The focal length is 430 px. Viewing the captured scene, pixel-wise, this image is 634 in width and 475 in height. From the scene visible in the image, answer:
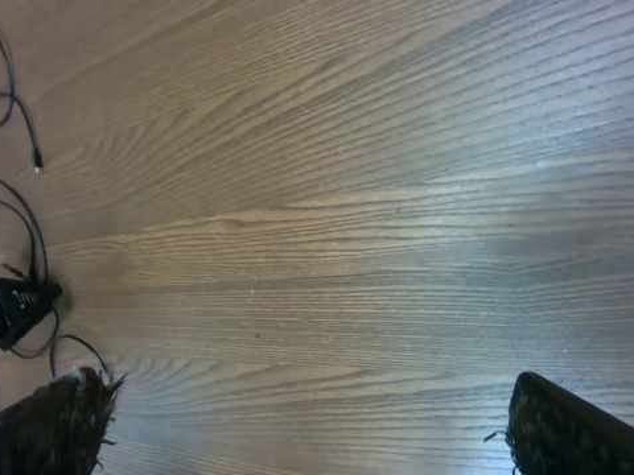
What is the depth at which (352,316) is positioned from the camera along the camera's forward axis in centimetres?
39.9

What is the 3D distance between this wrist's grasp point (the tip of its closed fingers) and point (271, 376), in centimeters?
37.9

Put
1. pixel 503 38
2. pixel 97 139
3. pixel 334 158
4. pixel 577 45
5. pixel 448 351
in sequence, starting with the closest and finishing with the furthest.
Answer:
1. pixel 577 45
2. pixel 503 38
3. pixel 448 351
4. pixel 334 158
5. pixel 97 139

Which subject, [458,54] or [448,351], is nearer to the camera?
[458,54]

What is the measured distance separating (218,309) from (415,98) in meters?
0.299

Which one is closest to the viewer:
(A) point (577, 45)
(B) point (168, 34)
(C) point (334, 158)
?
(A) point (577, 45)

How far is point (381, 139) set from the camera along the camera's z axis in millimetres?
363

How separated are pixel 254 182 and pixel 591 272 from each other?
0.299m

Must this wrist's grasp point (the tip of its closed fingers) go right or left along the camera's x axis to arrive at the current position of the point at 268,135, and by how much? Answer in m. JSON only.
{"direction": "left", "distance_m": 0.046}

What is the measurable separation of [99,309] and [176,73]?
0.332m

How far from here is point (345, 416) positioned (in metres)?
0.416

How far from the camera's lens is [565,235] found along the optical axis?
1.010ft

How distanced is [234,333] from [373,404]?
167 millimetres

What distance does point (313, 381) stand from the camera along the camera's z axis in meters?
0.429

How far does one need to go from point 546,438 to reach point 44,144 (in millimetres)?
683

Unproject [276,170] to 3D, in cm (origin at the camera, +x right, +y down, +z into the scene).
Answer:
(-3.9, -6.5, 41.6)

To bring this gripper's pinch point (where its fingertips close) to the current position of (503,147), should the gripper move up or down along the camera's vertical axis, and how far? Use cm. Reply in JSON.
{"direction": "up", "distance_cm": 10.2}

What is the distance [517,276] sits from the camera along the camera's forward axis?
0.327 metres

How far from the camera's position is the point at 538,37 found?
0.300 metres

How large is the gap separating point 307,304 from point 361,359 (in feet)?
0.240

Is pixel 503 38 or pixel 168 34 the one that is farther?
pixel 168 34

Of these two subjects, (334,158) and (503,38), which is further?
(334,158)

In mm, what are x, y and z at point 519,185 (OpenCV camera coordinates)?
(150, -39, 318)

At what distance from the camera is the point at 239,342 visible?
18.40 inches

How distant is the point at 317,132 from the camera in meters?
0.390

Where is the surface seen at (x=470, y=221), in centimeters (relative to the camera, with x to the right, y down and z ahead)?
(12.1, -1.3, 33.8)

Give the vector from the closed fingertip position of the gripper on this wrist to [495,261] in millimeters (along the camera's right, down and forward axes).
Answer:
(140, -15, 238)
